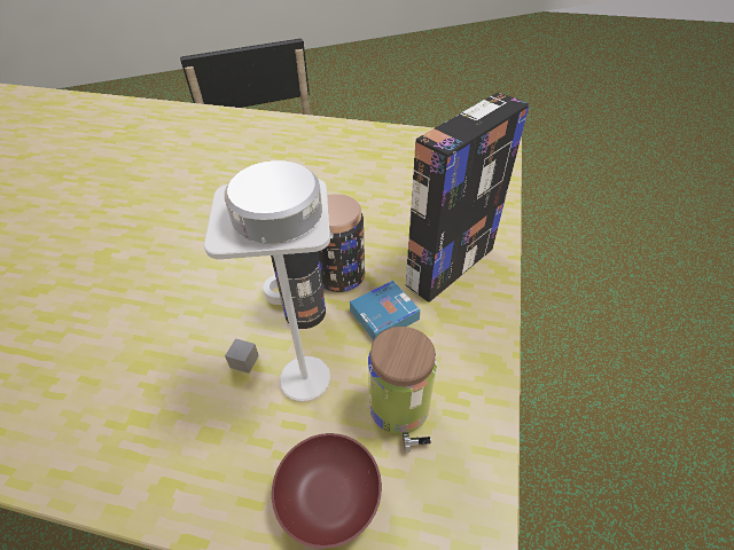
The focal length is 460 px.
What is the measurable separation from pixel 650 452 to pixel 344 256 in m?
1.34

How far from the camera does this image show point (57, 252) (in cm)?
85.6

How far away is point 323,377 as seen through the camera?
0.66 m

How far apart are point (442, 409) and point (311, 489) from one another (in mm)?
200

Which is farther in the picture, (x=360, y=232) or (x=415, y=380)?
(x=360, y=232)

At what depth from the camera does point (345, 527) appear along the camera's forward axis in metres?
0.53

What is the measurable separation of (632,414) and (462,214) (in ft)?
4.23

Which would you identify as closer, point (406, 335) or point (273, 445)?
point (406, 335)

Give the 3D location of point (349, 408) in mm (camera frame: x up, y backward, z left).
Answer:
(-183, -636, 24)

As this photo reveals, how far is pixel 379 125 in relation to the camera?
1.15m

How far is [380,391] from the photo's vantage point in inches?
21.33

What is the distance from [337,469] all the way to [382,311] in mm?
242

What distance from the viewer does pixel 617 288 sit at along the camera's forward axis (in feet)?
6.37

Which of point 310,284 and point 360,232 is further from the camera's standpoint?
point 360,232

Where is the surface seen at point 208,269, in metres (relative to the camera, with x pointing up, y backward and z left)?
(0.009, -0.821, 0.281)

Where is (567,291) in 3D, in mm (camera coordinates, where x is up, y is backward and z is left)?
(-69, -1931, -833)

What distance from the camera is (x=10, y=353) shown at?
2.317ft

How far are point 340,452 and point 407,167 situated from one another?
0.65 m

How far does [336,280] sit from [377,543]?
1.238ft

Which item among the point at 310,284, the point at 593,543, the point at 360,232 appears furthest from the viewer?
the point at 593,543

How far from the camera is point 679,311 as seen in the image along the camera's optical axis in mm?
1853

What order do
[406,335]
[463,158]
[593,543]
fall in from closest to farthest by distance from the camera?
[406,335]
[463,158]
[593,543]

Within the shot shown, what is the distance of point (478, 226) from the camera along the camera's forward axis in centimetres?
73.9
